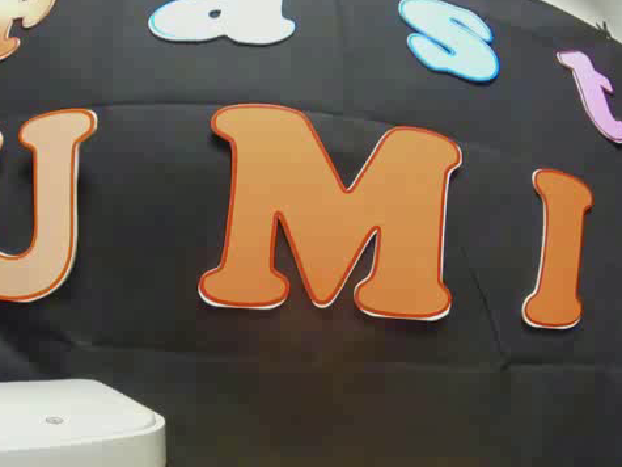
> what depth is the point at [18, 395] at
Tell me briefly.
From the viewpoint of this photo, the point at [18, 395] is 30.5 centimeters away.
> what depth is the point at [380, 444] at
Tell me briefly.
From the viewpoint of this photo, the point at [380, 444] is 59.6 centimeters away.
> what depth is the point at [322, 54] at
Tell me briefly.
From the viewpoint of this photo, the point at [322, 54] is 60.5 centimeters away.
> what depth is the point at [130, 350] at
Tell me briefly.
From the viewpoint of this photo, the point at [130, 350] is 51.8 centimeters away.
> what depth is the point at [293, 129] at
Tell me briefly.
From the viewpoint of this photo, the point at [293, 129] is 55.9 centimeters away.
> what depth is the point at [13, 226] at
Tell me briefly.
From the viewpoint of this photo, the point at [13, 226] is 50.0 centimeters away.
